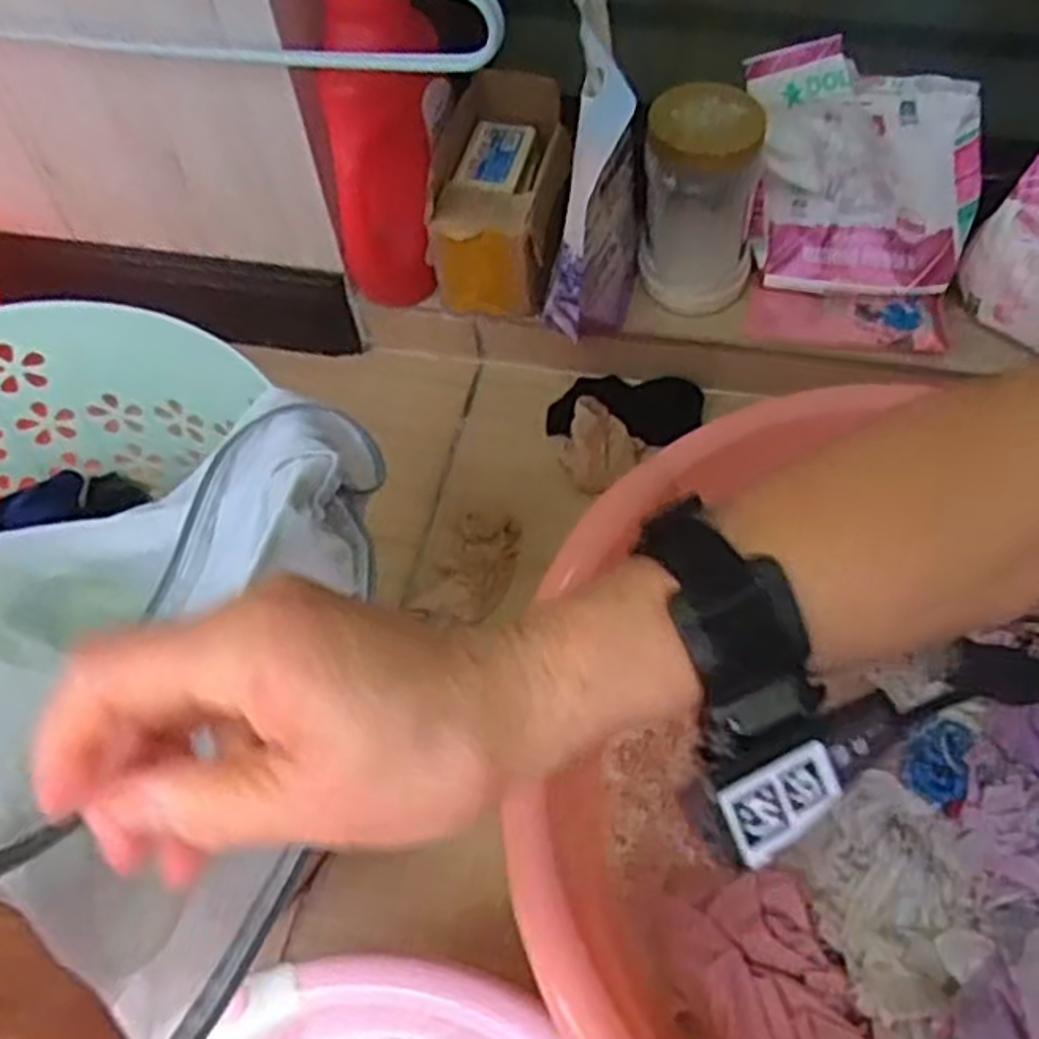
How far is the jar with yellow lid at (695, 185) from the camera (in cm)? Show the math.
Edges: (710, 82), (692, 316)
Actual span ≈ 19.9 cm
Span in the image = √((710 − 692)² + (316 − 82)²) = 235 px
Focal length ≈ 960 px
Distance = focal length × actual span / span in the image = 960 × 19.9 / 235 = 81.3 cm
